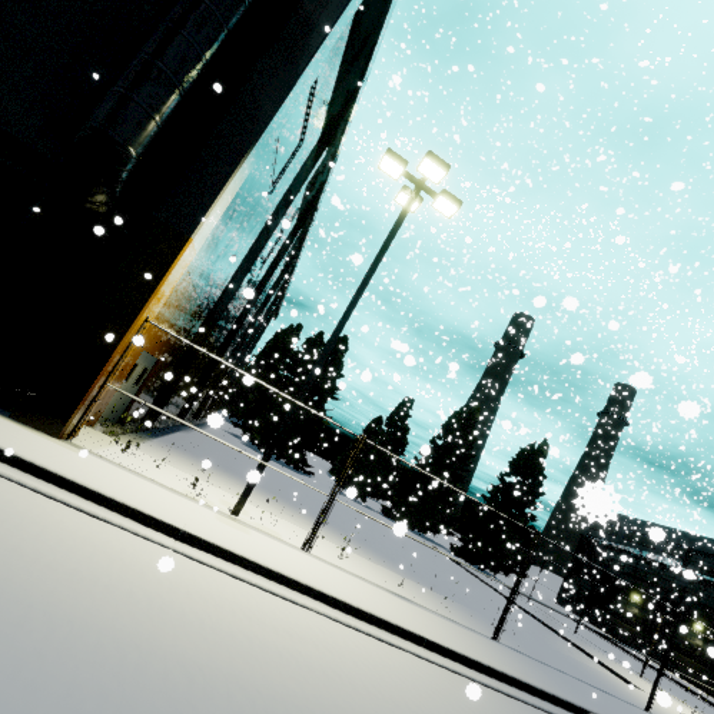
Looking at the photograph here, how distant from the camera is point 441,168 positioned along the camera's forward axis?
37.9ft

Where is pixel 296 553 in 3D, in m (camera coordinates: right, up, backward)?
(-1.31, -4.36, -9.97)

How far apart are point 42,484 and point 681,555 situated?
86277mm

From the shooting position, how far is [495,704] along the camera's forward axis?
24.4ft

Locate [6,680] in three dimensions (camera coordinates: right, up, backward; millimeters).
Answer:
(-2449, -2274, -3217)

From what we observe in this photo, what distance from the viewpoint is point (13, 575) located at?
453 centimetres

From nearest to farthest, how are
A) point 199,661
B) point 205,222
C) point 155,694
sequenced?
point 155,694 < point 199,661 < point 205,222

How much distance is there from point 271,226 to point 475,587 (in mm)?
20326

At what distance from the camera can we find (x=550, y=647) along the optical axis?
1460 cm

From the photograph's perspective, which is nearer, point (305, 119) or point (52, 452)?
point (52, 452)

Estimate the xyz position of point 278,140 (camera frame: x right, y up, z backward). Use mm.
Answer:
(-2439, 6813, -15272)

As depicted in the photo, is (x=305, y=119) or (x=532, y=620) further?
(x=532, y=620)

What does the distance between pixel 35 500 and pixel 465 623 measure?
10.3 meters

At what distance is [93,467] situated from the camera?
8.72 m

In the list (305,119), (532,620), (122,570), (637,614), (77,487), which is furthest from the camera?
(637,614)

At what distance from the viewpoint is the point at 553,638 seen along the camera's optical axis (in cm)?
1820

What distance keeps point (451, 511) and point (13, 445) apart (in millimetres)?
40891

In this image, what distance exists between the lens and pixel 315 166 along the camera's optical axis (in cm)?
2230

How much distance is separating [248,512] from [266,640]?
611cm

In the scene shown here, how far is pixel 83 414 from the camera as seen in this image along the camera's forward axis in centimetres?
982

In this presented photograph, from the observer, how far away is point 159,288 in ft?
33.7

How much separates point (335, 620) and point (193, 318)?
518 inches
